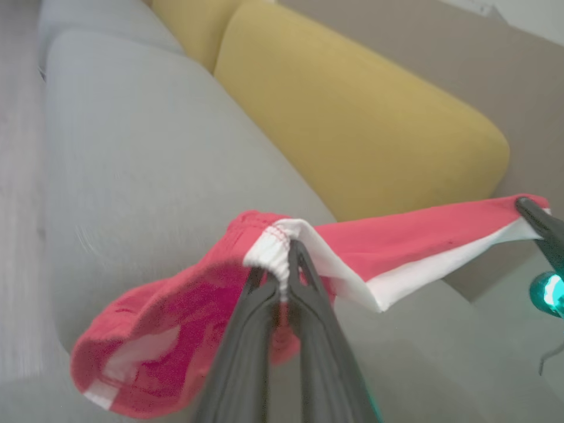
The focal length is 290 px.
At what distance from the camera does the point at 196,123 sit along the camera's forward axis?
84.7cm

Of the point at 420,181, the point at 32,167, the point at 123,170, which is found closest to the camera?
the point at 123,170

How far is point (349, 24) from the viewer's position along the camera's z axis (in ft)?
3.769

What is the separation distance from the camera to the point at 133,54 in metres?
1.161

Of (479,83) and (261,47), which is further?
(261,47)

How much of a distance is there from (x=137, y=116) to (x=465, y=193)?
0.799m

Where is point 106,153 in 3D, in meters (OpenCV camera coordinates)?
(-0.351, -0.116, 0.571)

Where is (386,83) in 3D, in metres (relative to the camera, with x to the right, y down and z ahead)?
(0.274, -0.338, 0.764)

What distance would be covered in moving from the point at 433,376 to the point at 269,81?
38.22 inches

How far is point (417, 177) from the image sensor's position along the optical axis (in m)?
0.623

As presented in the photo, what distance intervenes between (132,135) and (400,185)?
24.33 inches

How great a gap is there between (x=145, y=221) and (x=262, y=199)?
0.857ft

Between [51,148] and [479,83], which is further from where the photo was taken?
[479,83]

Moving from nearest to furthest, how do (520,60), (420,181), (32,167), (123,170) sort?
(123,170) → (420,181) → (520,60) → (32,167)

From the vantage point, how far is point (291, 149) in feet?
3.020

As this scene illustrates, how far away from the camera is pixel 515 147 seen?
0.714m

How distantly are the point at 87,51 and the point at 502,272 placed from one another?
4.950ft

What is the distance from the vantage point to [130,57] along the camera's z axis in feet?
3.670

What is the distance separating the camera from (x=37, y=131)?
3.652ft

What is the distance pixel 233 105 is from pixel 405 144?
743mm

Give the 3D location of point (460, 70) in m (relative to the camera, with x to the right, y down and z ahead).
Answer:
(0.514, -0.406, 0.828)

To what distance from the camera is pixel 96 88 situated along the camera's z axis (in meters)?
0.793

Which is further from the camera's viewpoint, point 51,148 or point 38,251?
point 38,251
